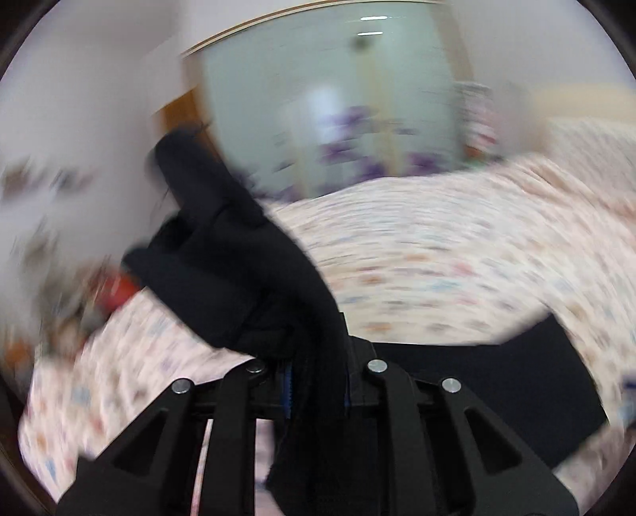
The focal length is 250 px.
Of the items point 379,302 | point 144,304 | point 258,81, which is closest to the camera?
point 379,302

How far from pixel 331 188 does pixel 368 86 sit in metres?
0.992

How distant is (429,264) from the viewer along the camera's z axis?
1.525ft

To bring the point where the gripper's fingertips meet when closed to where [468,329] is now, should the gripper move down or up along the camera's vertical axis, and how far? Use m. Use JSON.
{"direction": "down", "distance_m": 0.068}

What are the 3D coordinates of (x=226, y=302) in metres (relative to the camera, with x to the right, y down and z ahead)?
(-0.030, 0.014, 0.075)

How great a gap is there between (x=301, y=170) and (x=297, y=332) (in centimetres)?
213.8

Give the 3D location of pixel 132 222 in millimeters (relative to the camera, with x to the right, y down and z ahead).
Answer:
(-1961, -396, 2027)

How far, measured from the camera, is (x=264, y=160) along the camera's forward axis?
2049mm

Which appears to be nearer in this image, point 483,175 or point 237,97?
point 483,175

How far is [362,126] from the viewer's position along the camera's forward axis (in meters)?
1.818

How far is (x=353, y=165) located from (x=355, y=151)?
0.122 metres

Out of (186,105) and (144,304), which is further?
(186,105)

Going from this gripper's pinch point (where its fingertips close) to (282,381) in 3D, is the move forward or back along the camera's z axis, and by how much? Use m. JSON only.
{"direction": "back", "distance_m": 0.055}

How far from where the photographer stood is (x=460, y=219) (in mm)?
643

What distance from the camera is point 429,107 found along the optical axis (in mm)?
1652

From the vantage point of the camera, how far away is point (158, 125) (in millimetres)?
2394

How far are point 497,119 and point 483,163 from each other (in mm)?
414

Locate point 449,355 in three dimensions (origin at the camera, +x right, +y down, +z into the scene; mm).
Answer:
(159, 116, 247)

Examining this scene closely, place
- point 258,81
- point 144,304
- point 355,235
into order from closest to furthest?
point 144,304, point 355,235, point 258,81

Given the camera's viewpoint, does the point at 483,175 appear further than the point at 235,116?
No

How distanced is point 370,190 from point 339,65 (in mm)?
1405

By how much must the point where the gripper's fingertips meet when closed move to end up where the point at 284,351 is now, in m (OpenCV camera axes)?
(-0.011, -0.003, -0.050)

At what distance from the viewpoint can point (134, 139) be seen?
2.004 m

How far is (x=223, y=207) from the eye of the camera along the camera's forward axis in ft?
0.268

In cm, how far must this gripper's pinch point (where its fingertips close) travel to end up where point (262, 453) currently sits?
21.1

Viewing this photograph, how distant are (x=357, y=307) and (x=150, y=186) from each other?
2962 millimetres

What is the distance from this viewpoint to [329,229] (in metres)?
0.821
